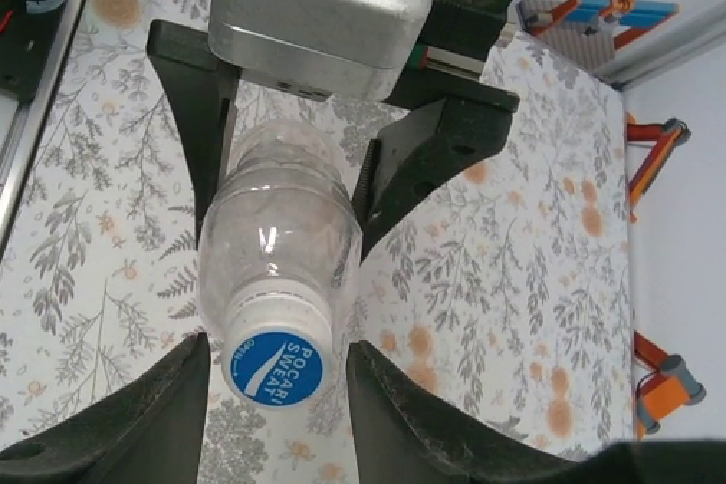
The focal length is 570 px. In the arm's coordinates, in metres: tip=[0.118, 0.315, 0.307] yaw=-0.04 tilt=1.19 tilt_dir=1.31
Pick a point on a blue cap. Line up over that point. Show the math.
Blue cap: pixel (278, 365)
Where the gripper would land: (276, 351)
Error right in the image: about 0.000 m
Error up in the image: about -0.004 m
Image right, in the arm's axes = (cos(yaw), sin(yaw)) = (cos(-0.04), sin(-0.04)) = (0.999, -0.040)
Image up, in the arm's axes = (-sin(yaw), cos(yaw)) = (0.040, 0.999)
Move = error right * image right + error up * image up = 0.000 * (0.999, -0.040) + (-0.004) * (0.040, 0.999) = (0.000, -0.004) m
Goal = tip + move = (0.118, 0.315) + (0.000, -0.004) = (0.118, 0.311) m
Length of the move = sqrt(0.000^2 + (-0.004)^2) = 0.004 m
Lined up to begin with (within 0.02 m)? 0.004 < 0.02, so yes
